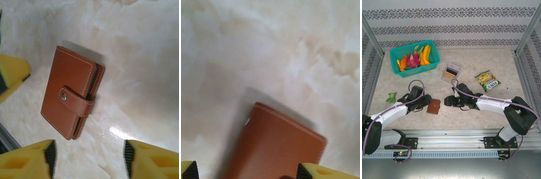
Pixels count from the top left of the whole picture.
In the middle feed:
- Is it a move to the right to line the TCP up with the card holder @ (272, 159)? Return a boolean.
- true
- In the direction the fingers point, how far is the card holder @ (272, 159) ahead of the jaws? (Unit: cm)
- 3.1 centimetres
